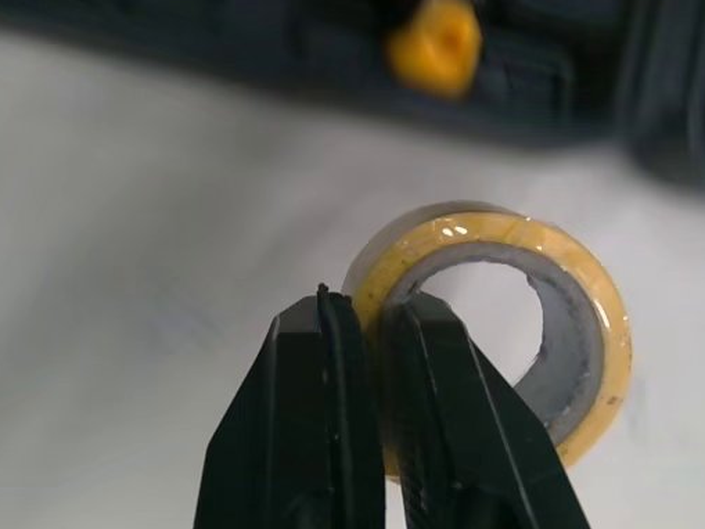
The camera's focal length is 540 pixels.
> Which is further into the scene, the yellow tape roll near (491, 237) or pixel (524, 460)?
The more distant is the yellow tape roll near (491, 237).
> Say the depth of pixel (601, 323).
I'd estimate 0.092 m.
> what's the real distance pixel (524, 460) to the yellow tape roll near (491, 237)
They're about 0.037 m apart.
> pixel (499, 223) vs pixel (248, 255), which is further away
Pixel (248, 255) is farther.
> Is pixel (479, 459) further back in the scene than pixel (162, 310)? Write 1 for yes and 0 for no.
0
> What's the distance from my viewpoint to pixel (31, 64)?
About 0.142 m from the camera.
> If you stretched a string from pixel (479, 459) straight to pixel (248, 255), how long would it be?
Around 0.100 m, point to point.
